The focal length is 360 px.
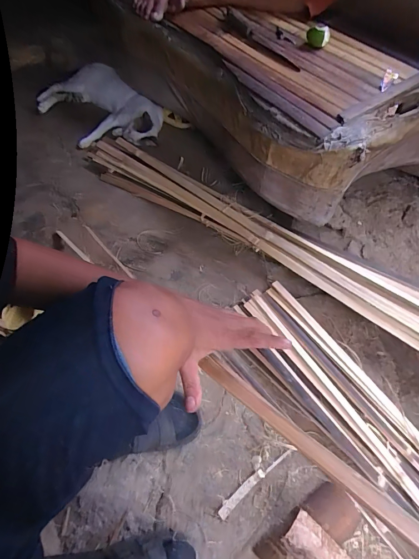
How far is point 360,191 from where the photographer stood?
112.8cm

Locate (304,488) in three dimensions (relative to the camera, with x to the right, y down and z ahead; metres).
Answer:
(0.179, 0.393, 0.669)

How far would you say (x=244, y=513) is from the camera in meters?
0.64

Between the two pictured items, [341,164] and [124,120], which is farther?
[124,120]

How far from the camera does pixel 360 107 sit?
762mm

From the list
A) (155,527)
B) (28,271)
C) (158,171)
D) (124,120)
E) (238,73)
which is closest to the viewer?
(28,271)

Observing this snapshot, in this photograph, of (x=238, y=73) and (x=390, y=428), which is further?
(x=238, y=73)

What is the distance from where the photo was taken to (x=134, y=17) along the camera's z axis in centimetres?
98.0

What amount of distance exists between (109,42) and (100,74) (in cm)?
12.3

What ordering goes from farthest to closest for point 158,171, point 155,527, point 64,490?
point 158,171 → point 155,527 → point 64,490

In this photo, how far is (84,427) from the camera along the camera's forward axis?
0.31 metres

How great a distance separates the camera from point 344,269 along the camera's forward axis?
2.773 ft

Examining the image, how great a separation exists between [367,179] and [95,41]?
3.306 feet

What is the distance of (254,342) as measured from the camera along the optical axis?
44.1 cm

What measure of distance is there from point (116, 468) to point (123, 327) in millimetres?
500

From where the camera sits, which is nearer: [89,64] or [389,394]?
[389,394]

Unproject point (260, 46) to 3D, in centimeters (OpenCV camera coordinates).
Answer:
(13.0, -59.3, 90.6)

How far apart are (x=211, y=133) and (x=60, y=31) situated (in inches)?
30.49

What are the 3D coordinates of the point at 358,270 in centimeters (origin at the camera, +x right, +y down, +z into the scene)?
(35.3, -2.2, 84.4)

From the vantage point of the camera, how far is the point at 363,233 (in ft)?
3.35

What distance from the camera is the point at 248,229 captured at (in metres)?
0.92

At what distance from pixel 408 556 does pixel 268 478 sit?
10.35 inches

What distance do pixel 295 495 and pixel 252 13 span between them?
122.5 centimetres
